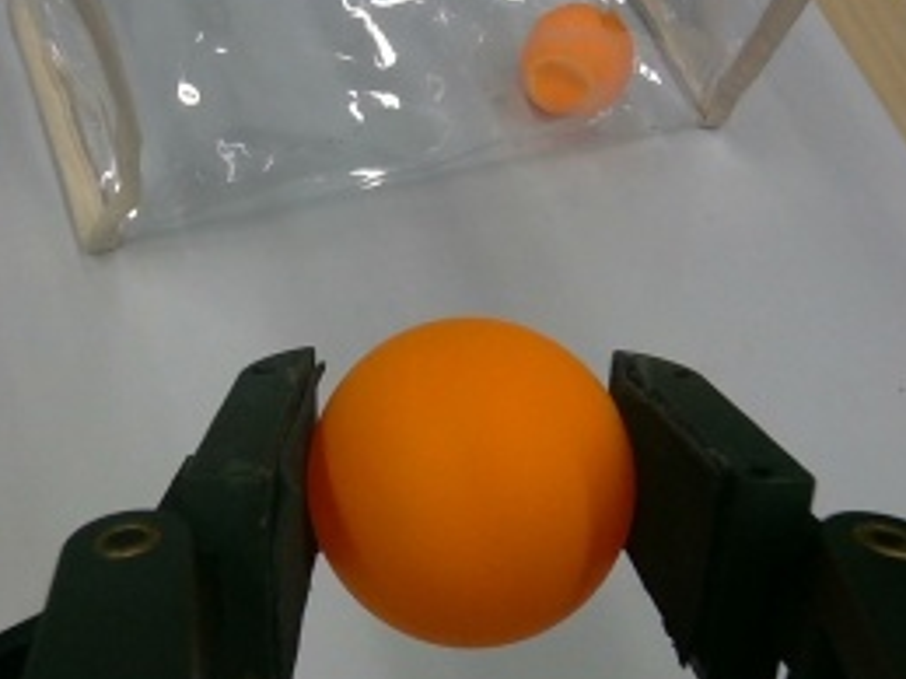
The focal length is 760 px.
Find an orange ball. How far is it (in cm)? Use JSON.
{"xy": [578, 43], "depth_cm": 26.4}
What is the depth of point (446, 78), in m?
0.293
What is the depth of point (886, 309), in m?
0.291
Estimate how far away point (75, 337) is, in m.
0.234
